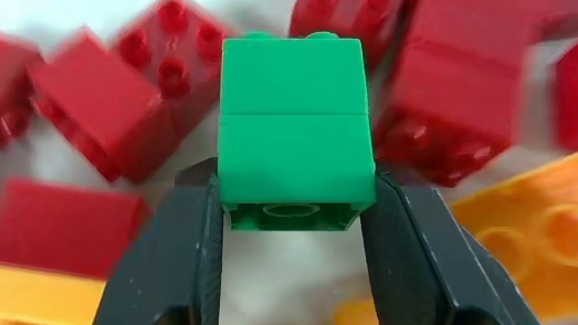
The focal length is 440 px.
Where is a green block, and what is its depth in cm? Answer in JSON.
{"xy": [294, 133], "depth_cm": 8.8}
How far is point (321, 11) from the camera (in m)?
0.131
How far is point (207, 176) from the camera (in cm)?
8.3
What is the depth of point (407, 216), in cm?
7.0
